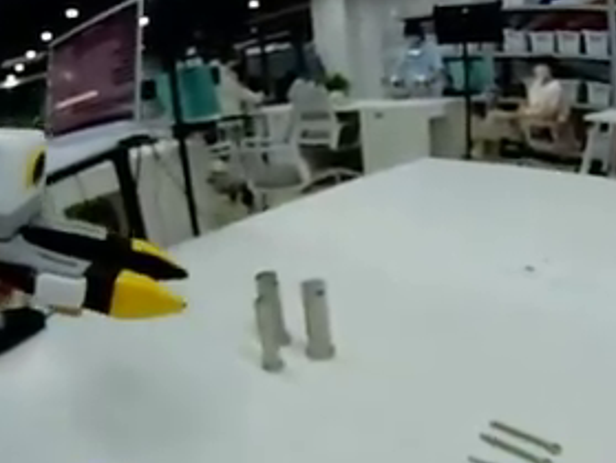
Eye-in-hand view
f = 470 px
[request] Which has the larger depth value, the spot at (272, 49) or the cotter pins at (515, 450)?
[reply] spot at (272, 49)
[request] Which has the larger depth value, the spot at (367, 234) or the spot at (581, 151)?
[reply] spot at (581, 151)
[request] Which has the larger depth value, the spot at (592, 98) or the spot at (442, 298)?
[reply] spot at (592, 98)
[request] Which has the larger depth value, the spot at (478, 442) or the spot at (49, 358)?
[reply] spot at (49, 358)
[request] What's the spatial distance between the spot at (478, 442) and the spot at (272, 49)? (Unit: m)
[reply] 6.559
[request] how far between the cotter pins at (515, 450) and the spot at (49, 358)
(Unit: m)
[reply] 0.424
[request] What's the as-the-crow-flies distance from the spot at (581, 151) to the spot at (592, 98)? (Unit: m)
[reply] 0.845
